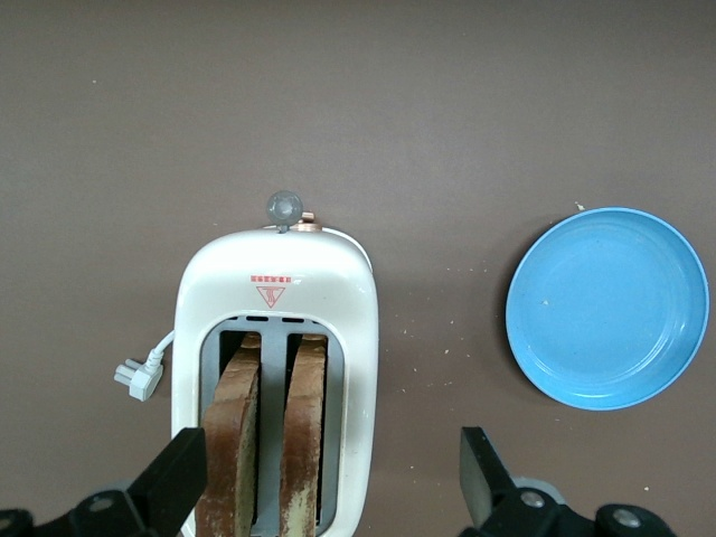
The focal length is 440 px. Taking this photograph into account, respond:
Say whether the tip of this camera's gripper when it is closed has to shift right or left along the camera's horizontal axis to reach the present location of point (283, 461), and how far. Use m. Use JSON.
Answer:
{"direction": "left", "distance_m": 0.028}

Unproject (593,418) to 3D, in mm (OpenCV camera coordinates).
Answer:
(244, 154, 453)

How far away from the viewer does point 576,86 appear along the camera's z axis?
0.414 meters

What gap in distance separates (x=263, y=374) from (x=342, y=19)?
1.077 ft

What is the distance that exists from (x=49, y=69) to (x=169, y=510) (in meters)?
0.439

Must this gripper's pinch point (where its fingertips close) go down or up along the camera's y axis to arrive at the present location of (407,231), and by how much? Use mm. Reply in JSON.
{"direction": "up", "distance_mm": 103}

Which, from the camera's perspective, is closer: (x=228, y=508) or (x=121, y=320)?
(x=228, y=508)

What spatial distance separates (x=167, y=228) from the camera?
1.356 feet

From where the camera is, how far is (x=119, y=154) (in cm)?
40.5

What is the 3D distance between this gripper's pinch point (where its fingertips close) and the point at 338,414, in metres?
0.114

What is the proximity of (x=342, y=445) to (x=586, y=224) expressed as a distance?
0.308 metres

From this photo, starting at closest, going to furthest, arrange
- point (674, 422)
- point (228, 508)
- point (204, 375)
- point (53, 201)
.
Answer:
point (228, 508), point (204, 375), point (53, 201), point (674, 422)

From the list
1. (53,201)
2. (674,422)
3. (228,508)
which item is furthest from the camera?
(674,422)

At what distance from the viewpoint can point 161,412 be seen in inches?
17.02

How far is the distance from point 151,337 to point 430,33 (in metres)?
0.396

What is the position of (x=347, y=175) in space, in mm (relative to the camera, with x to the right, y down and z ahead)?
(-14, -94, 415)

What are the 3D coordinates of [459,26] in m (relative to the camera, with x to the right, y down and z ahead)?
(0.091, -0.232, 0.404)

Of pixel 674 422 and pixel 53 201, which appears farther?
pixel 674 422

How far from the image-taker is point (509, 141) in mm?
417

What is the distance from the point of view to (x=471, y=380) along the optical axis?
443 mm

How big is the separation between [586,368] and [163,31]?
0.522 meters

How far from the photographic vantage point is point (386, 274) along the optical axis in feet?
1.403

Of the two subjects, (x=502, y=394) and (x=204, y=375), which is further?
(x=502, y=394)

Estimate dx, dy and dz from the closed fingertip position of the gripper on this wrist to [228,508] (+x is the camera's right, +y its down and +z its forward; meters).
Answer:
(-0.054, 0.052, 0.044)

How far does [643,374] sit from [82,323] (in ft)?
1.840

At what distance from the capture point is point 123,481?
1.442 ft

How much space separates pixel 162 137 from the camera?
405mm
